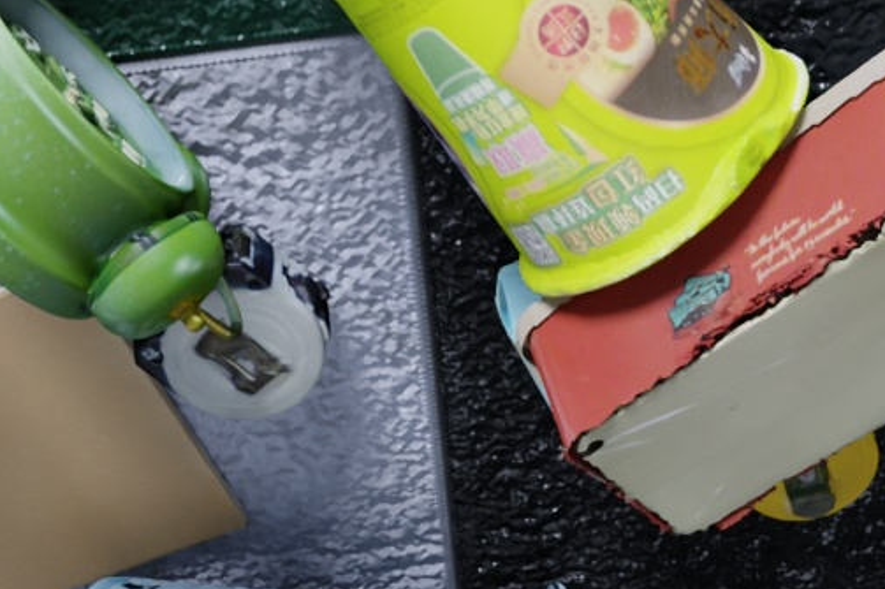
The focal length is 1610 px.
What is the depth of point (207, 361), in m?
0.599
